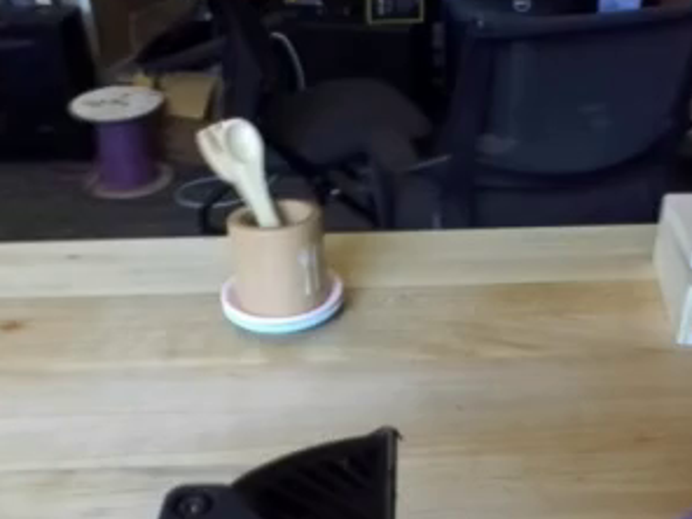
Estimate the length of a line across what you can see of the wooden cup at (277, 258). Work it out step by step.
True size ≈ 6.2 cm
Edges: (234, 262), (323, 255)
Apparent size = √((323 - 234)² + (262 - 255)²) = 89 px
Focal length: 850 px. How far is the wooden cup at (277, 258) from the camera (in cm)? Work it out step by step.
Distance = focal length × true size / apparent size = 850 × 6.2 / 89 = 59.2 cm
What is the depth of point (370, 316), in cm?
61.3
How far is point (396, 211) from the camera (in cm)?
142.8
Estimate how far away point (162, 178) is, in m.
2.798
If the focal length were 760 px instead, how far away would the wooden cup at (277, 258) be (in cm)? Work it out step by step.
Distance = focal length × true size / apparent size = 760 × 6.2 / 89 = 52.9 cm
